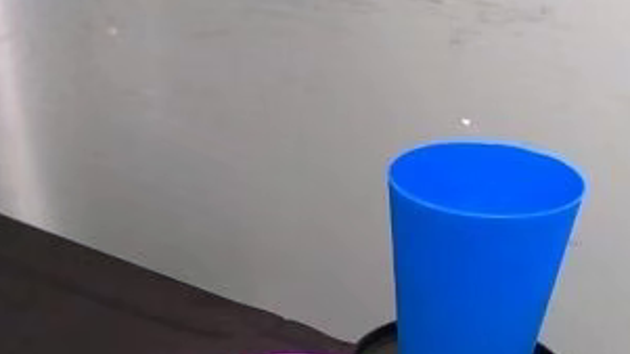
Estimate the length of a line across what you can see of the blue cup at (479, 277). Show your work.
True size: about 5.2 cm
Edges: (394, 250), (548, 299)
Apparent size = sqrt((548 - 394)^2 + (299 - 250)^2) = 162 px
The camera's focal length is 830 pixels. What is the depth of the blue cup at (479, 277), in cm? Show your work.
Distance from the camera = focal length * true size / apparent size = 830 * 5.2 / 162 = 26.6 cm
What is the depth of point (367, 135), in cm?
78.6
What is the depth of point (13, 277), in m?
0.569
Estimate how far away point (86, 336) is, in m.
0.505
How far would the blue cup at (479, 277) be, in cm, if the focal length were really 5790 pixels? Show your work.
Distance from the camera = focal length * true size / apparent size = 5790 * 5.2 / 162 = 185.9 cm
